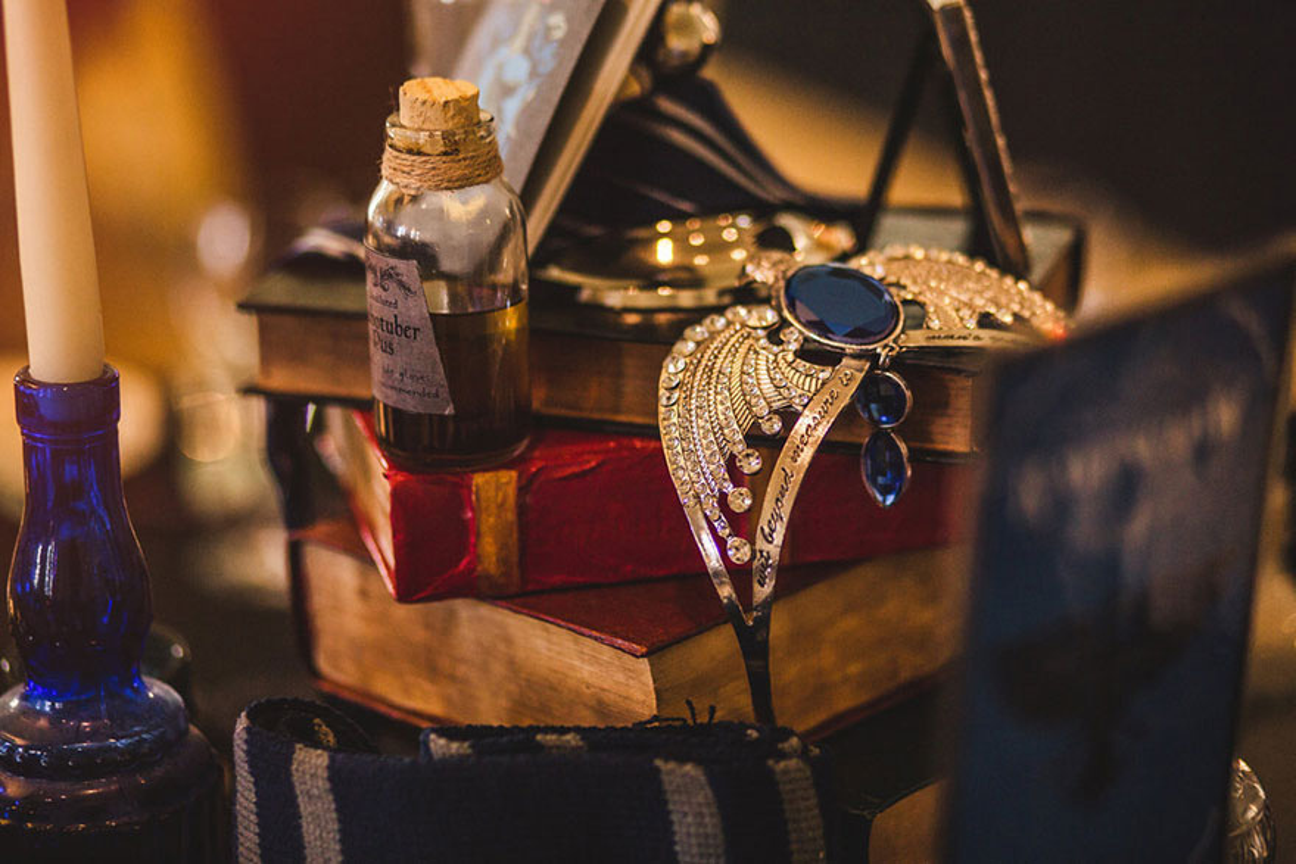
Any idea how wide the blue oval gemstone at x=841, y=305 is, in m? 0.021 metres
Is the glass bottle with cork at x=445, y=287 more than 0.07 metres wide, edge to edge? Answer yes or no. no
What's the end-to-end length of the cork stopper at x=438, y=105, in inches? 0.8 inches
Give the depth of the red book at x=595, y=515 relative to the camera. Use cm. 60.7 centimetres
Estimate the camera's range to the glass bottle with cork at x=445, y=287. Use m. 0.577 metres
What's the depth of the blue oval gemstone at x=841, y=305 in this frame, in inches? 22.9 inches
